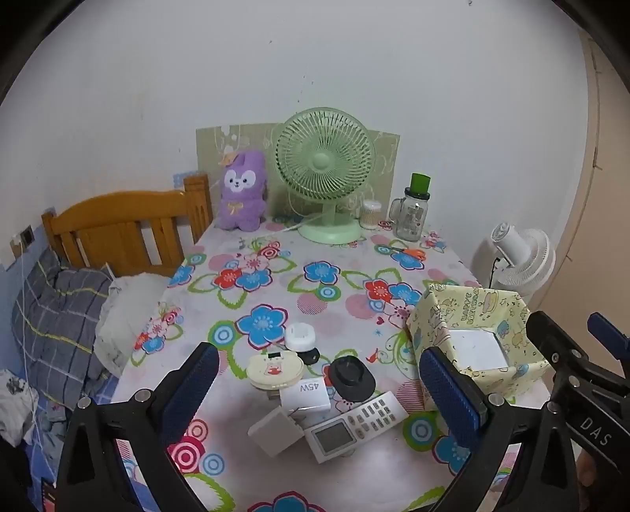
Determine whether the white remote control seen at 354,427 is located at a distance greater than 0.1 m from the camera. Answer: yes
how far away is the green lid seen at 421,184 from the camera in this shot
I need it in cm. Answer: around 55.6 cm
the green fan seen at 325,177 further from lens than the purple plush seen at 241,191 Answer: no
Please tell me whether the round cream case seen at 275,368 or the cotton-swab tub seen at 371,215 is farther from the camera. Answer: the cotton-swab tub
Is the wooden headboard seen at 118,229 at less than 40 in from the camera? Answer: yes
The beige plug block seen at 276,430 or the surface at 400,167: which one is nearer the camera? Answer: the beige plug block seen at 276,430
